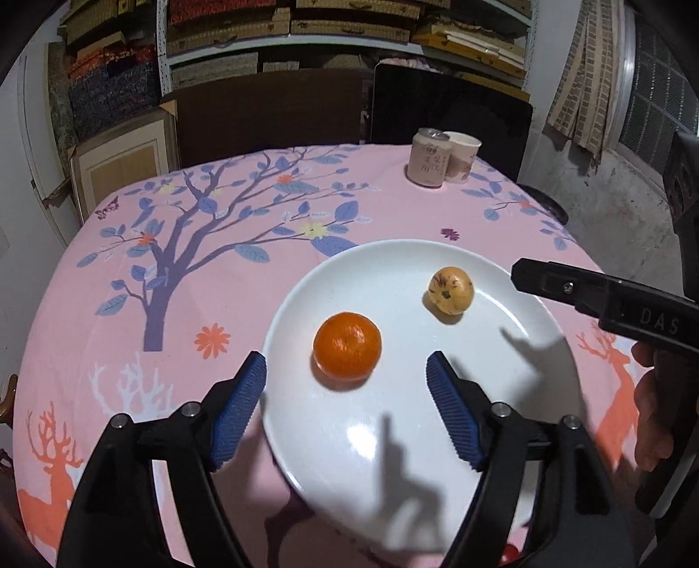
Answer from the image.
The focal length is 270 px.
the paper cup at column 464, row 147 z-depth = 14.8 inches
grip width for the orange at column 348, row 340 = 1.7 inches
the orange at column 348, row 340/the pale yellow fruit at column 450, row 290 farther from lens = The pale yellow fruit
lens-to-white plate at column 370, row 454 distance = 6.0 inches
